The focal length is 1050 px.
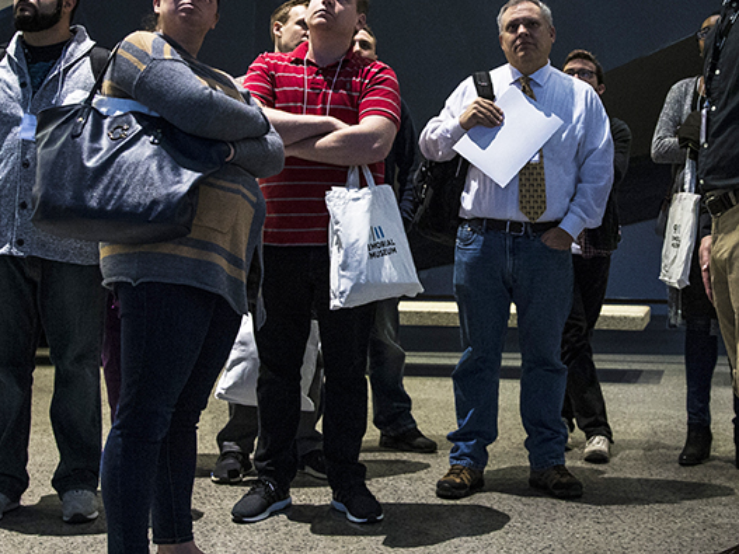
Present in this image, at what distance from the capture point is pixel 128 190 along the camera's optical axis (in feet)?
6.51

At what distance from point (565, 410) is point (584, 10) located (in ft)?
11.5

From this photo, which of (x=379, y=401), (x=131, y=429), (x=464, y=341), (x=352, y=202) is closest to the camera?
(x=131, y=429)

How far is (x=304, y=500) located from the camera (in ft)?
10.7

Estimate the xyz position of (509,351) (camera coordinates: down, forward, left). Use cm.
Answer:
(55, 769, -104)

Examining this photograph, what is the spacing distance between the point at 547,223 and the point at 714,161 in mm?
978

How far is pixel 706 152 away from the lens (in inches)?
90.1

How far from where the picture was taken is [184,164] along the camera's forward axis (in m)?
2.03

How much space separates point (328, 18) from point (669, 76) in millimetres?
4640

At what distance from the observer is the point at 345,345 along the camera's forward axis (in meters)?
2.86

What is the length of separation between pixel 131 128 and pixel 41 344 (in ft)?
21.8

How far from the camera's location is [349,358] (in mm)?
2866

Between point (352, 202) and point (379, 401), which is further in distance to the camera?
point (379, 401)

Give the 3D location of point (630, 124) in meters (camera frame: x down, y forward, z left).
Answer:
(-1.06, 7.11, -1.82)

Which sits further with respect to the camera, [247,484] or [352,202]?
[247,484]

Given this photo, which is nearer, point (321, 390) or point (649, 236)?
point (321, 390)

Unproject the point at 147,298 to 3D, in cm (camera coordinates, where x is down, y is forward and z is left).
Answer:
(4, 207, 42)

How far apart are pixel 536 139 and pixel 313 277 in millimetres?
803

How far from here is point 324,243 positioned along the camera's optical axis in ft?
9.39

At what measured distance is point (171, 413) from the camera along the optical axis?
214cm

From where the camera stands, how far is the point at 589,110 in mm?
3290

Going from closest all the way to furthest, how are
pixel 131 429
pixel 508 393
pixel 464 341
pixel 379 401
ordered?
pixel 131 429 < pixel 464 341 < pixel 379 401 < pixel 508 393

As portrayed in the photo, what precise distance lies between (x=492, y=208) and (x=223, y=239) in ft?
4.12
